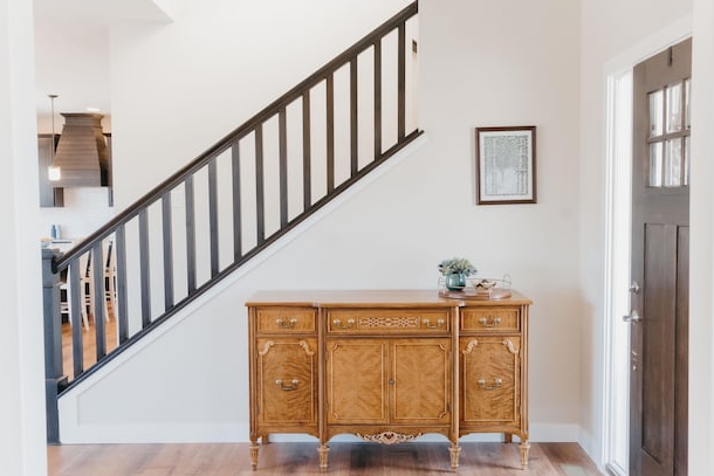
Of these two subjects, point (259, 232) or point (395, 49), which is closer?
point (259, 232)

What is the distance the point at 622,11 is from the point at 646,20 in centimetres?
34

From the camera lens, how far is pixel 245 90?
16.1 feet

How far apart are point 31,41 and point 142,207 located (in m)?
2.50

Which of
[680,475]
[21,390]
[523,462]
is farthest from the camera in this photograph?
[523,462]

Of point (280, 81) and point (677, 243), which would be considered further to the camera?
point (280, 81)

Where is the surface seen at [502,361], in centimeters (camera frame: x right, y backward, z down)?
(79, -352, 68)

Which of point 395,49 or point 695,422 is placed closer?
point 695,422

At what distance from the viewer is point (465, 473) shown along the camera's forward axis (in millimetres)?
3525

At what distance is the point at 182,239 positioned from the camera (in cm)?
493

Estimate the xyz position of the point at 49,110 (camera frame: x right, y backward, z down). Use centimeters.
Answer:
(-447, -944, -186)

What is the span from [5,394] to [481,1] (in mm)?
3395

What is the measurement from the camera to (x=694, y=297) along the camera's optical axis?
4.80ft

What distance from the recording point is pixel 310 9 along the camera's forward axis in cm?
490

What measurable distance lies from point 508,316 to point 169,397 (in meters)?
2.11

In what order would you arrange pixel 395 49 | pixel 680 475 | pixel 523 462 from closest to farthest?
1. pixel 680 475
2. pixel 523 462
3. pixel 395 49

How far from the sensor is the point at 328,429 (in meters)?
3.50

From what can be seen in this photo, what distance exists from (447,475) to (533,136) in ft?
6.66

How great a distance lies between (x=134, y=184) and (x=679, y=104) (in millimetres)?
3776

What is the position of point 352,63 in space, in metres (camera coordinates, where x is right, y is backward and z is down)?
(-0.02, -3.87, -1.04)

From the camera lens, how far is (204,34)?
4868mm

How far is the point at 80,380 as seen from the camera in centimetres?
397

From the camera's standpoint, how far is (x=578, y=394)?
3965mm
